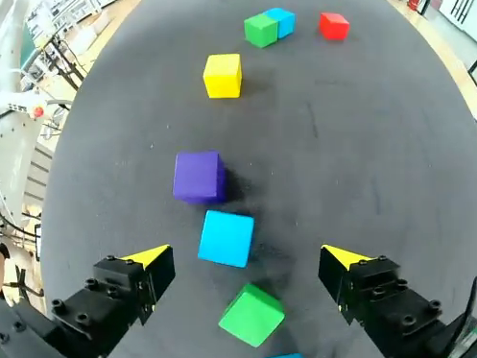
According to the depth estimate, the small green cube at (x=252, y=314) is 4 inches from the camera.
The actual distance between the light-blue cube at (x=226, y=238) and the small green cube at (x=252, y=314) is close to 2 inches.
